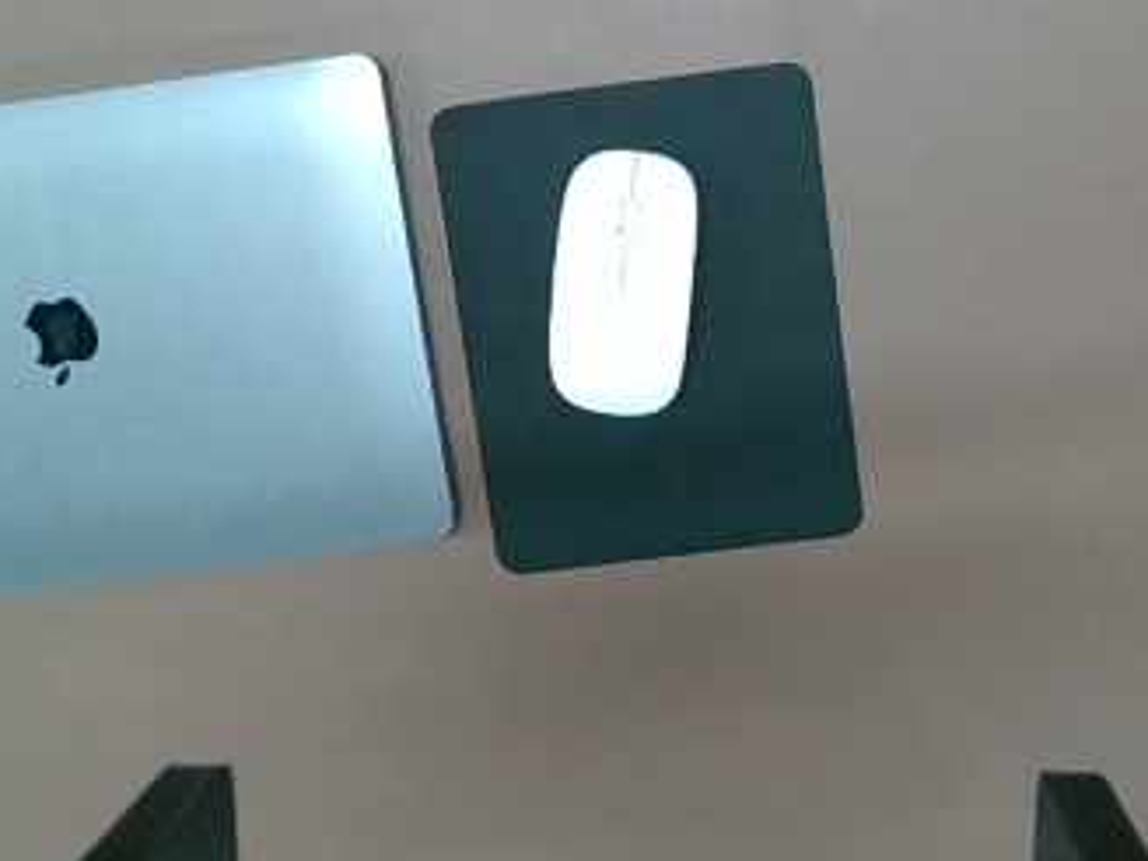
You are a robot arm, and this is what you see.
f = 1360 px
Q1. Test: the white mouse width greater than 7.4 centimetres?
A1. Nope

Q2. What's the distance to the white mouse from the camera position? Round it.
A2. 57 centimetres

